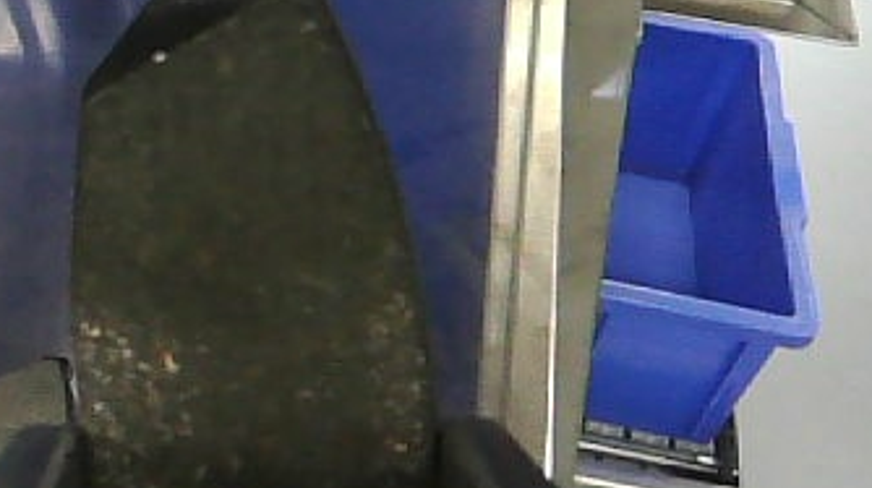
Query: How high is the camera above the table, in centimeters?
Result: 32.7 centimeters
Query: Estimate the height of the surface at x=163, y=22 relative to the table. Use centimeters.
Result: 25.5 centimeters
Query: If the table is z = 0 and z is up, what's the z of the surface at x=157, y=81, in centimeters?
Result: 25.3 centimeters
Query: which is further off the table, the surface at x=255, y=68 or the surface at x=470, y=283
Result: the surface at x=255, y=68
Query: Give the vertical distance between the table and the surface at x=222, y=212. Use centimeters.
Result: 24.4 centimeters
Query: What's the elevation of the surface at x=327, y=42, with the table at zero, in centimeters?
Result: 25.3 centimeters
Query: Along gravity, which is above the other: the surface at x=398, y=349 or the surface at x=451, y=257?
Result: the surface at x=398, y=349
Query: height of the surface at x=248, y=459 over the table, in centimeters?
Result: 22.9 centimeters
